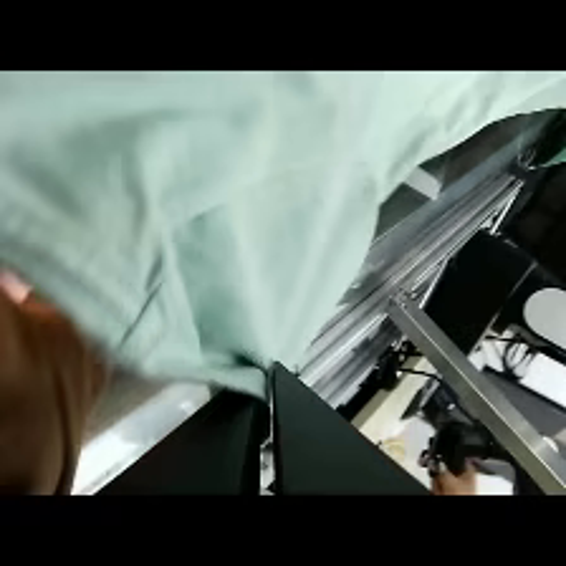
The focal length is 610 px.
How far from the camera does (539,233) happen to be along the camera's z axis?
1603 mm

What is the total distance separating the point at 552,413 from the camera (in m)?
1.418

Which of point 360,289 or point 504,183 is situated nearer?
point 360,289

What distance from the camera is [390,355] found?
2.389ft

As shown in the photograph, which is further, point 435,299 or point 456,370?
point 435,299

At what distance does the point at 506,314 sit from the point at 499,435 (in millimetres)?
218

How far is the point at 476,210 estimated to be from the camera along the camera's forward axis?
2.262 ft

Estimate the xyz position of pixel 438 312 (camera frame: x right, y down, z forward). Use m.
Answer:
(0.200, 0.022, 0.697)

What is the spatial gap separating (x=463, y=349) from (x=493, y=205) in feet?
0.574

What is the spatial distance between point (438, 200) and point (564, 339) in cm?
22.8

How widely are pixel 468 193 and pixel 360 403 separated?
281 mm

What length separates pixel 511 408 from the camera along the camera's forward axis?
18.76 inches

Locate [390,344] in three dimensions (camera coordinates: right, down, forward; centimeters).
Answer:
(14.7, 6.0, 70.4)

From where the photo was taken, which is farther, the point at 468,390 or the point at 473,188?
the point at 473,188

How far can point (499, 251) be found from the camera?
25.76 inches

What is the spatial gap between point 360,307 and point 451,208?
17.1 cm

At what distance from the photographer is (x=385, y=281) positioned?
0.551 m

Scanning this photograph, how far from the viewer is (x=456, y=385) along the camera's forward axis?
1.619 ft

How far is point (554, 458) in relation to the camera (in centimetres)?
44.8

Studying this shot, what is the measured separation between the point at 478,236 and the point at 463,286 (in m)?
0.059

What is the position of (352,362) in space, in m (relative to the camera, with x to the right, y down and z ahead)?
(0.090, 0.071, 0.614)
